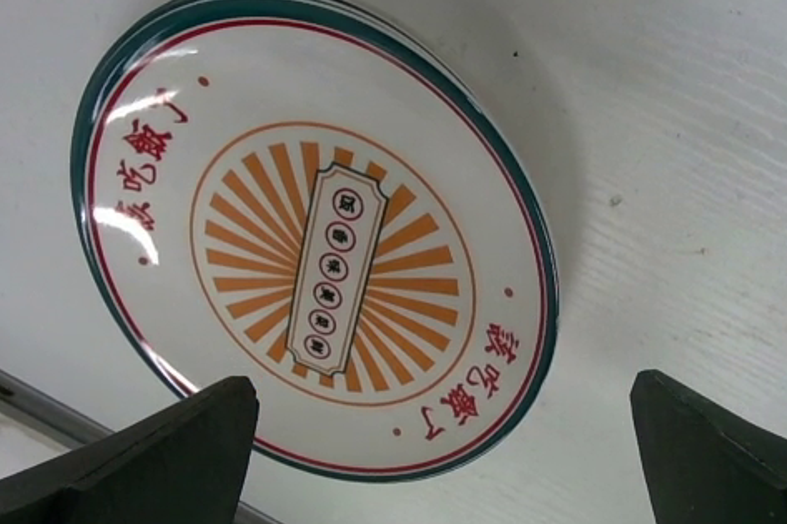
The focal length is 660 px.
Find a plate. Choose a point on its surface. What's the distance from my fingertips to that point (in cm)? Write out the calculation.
Where the fingertips would meet: pixel (442, 386), depth ≈ 14.9 cm
Plate: pixel (308, 217), depth ≈ 22.3 cm
Forward = object depth − fingertip depth = 22.3 − 14.9 = 7.4 cm
Right of the fingertips ≈ -4.8 cm
Down from the fingertips ≈ -4.8 cm
Distance = √(forward² + right² + down²) = √(7.4² + (-4.8)² + (-4.8)²) = 10.0 cm
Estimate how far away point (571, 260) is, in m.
0.23
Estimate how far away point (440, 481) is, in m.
0.30
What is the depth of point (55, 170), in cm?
26.6
